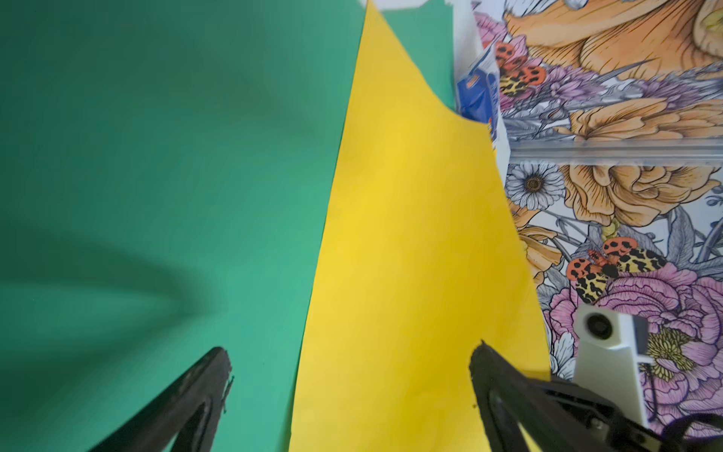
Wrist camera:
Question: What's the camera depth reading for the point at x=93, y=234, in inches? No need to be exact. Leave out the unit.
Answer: 3

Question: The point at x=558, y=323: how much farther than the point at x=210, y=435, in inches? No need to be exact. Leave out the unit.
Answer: 20

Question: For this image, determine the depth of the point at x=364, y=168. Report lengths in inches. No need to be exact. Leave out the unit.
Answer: 7

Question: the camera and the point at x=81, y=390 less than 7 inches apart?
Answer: Yes.

